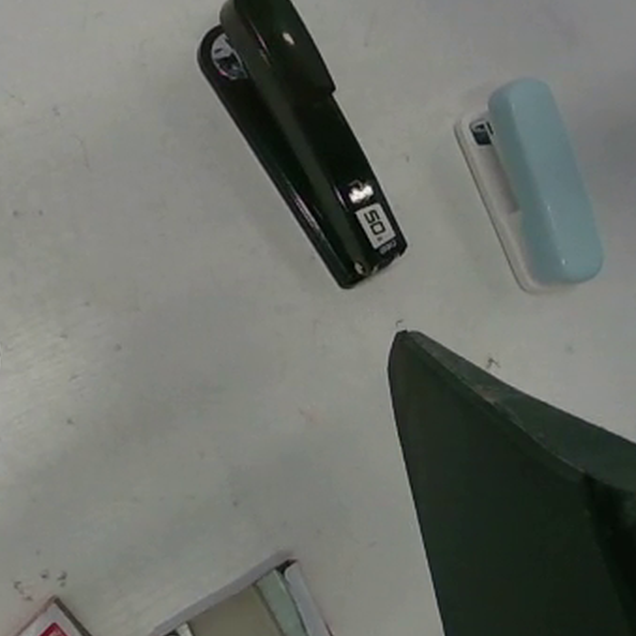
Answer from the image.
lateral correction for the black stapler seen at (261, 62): right
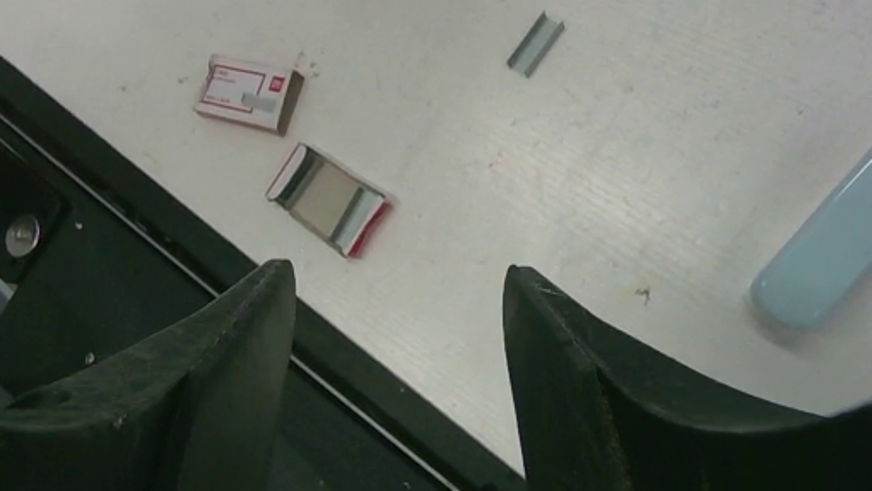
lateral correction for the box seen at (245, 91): left
